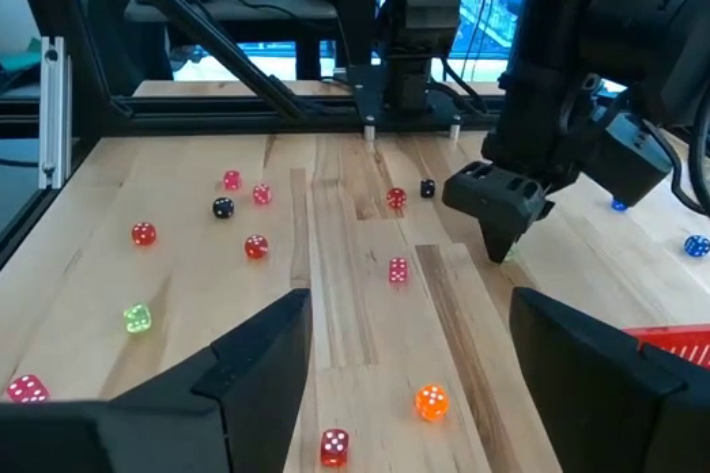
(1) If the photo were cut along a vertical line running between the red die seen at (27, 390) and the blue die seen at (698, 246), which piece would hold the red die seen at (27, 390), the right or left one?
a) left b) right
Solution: a
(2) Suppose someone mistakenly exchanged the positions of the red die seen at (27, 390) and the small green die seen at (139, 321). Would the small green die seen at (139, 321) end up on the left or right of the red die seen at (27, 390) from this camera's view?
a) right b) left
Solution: b
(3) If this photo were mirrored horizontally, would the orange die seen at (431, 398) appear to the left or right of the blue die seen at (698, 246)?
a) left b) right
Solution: b
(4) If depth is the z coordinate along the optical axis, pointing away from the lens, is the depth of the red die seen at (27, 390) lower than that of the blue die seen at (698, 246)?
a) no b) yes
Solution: b
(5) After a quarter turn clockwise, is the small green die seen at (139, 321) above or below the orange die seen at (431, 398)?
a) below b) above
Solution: b
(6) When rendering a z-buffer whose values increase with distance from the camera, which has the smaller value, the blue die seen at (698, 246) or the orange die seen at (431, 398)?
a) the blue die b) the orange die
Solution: b
